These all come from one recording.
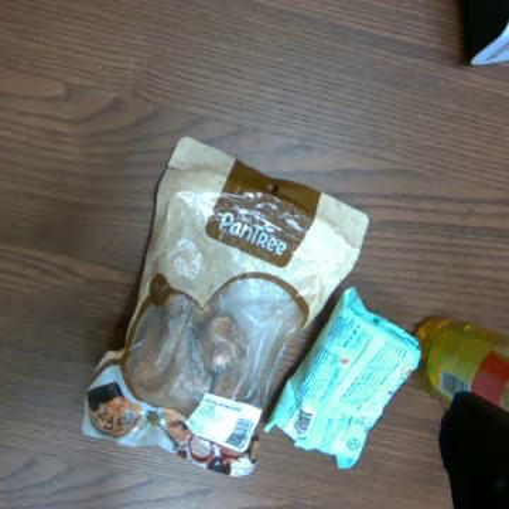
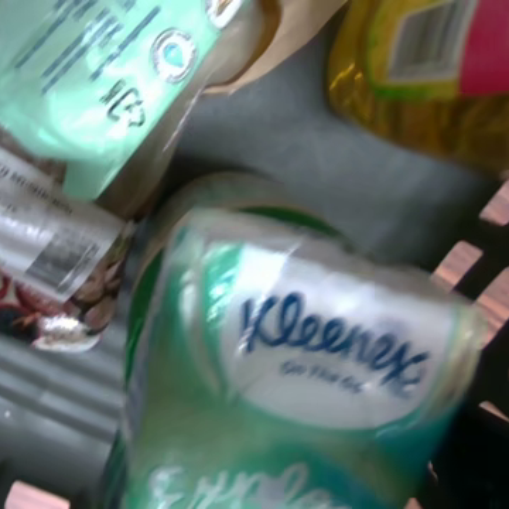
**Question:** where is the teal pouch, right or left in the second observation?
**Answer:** left

